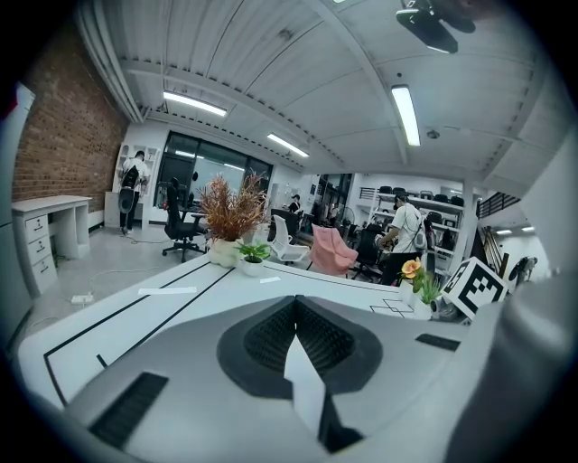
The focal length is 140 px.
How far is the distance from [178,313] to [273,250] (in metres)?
1.707

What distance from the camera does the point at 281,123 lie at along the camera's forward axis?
2284 millimetres

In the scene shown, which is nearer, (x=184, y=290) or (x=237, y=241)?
(x=184, y=290)

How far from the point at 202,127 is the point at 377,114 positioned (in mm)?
3931

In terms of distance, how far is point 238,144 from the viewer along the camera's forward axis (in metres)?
3.386

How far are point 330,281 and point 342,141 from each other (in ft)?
10.843

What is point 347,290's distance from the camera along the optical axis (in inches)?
15.21

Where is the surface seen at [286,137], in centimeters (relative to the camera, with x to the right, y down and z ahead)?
(-14.7, -235.7, 311.3)

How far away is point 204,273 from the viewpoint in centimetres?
30.5

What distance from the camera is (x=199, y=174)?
3.184 metres

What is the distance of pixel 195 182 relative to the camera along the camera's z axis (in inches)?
125.47

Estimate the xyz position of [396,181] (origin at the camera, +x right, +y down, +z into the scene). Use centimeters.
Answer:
(386.9, -181.8, 423.7)

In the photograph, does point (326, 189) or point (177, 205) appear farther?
point (326, 189)

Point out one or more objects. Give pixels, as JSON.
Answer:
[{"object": "flower pot", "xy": [418, 291]}]

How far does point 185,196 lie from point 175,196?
2.309 meters

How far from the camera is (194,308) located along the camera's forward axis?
0.190 m

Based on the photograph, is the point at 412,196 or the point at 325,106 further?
the point at 412,196

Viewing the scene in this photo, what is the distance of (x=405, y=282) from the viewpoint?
359mm
